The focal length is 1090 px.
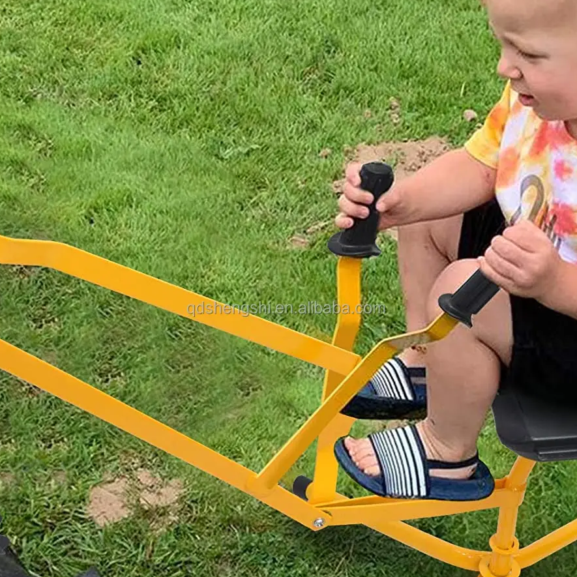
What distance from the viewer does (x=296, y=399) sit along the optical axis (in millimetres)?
2800

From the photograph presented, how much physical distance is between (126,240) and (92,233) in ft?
0.35

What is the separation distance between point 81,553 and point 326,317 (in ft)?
3.32

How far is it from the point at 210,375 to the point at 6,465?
583 mm

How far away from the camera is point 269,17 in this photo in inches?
167

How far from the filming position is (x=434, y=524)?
2475 millimetres

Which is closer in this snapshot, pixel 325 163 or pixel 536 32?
pixel 536 32

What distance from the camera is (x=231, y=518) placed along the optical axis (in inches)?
97.1

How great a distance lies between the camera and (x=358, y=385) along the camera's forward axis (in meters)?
1.72

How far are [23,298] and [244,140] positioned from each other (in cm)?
102

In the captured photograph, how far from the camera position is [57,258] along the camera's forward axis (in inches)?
59.1

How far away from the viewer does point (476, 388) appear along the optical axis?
1811 mm

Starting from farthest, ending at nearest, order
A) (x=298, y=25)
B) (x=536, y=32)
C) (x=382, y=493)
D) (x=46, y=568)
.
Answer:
1. (x=298, y=25)
2. (x=46, y=568)
3. (x=382, y=493)
4. (x=536, y=32)

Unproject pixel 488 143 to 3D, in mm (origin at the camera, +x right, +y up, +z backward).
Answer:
(353, 256, -1942)

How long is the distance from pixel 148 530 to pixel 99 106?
1.79 metres

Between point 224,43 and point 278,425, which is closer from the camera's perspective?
point 278,425

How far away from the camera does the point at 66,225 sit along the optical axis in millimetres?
3261

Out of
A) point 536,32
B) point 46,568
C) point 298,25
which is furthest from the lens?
point 298,25

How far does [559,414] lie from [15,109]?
2525mm

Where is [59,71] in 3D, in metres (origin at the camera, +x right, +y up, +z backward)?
(-0.82, 0.78, -3.92)

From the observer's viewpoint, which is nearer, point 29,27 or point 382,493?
point 382,493

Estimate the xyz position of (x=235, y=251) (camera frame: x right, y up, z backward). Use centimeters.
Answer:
(-16, 11, -322)

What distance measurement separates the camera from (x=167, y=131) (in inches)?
145
